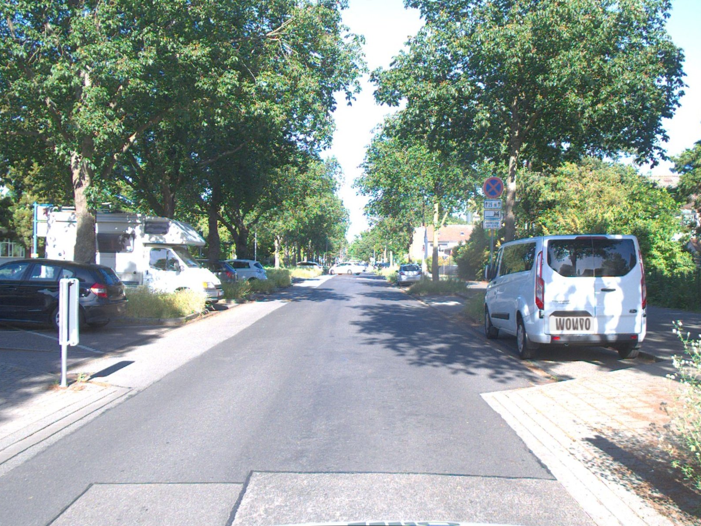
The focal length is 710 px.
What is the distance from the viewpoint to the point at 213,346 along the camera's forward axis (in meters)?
13.4

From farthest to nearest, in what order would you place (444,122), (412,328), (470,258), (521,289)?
(470,258) > (444,122) > (412,328) > (521,289)

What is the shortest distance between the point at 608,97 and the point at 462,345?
8456 mm

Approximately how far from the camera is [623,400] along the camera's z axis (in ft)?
25.9

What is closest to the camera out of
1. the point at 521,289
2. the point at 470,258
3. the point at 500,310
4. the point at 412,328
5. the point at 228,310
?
the point at 521,289

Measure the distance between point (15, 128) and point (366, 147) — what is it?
19501mm

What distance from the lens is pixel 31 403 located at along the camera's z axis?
25.6 ft

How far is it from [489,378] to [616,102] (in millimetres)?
10484

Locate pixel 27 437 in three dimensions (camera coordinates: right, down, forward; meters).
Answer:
(-2.84, 1.46, 6.29)

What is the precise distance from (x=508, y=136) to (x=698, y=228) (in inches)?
651

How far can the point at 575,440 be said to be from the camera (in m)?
6.29

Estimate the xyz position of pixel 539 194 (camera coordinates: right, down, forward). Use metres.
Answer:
(10.36, -3.57, 38.44)

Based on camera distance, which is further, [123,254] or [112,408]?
[123,254]

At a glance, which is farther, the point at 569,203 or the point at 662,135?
the point at 569,203

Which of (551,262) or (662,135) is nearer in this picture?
(551,262)

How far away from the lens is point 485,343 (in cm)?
1473

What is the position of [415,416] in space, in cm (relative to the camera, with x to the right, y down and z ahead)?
(66, 149, 720)

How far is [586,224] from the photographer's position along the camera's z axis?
31.6m

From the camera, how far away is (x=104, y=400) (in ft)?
26.6

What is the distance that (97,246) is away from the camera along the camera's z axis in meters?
22.5

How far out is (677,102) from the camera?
2003 cm

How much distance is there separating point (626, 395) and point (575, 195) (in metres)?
28.9

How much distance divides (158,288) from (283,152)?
9.38m
